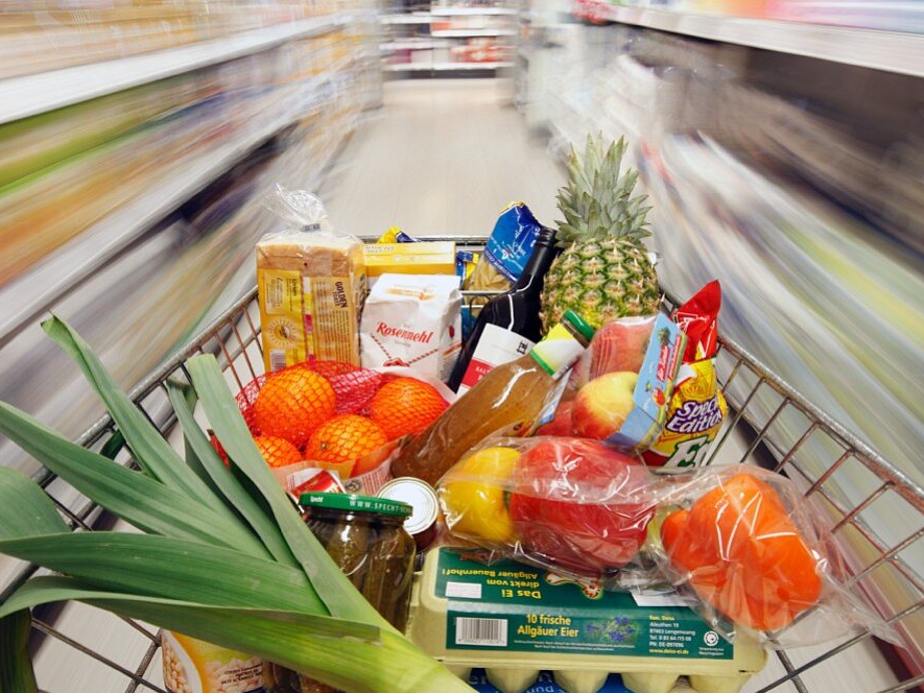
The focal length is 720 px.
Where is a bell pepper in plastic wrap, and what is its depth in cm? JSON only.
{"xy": [549, 503], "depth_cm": 50.1}
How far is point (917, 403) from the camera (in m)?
0.666
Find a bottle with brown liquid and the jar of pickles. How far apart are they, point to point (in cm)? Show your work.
Bottle with brown liquid: at (496, 403), depth: about 63.8 cm
Jar of pickles: at (363, 565), depth: about 48.3 cm
Difference across the image: about 14.4 cm
Depth difference = 63.8 - 48.3 = 15.5 cm
Straight-line distance = sqrt(difference across the image^2 + depth difference^2) = sqrt(14.4^2 + 15.5^2) = 21.2 cm
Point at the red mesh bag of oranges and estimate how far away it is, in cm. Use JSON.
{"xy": [336, 417], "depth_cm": 67.8}
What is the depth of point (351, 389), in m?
0.748
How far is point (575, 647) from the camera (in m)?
0.491
